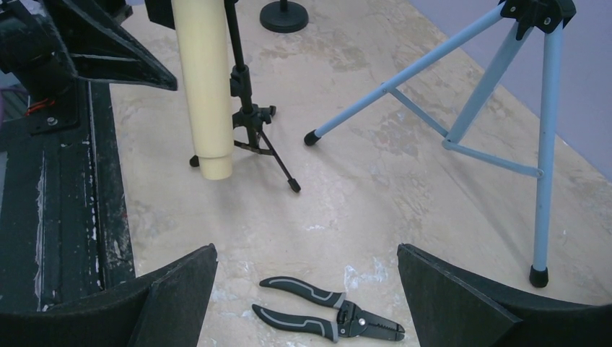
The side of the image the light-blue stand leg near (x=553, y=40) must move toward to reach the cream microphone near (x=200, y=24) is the left.
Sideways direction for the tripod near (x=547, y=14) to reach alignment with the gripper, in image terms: left.
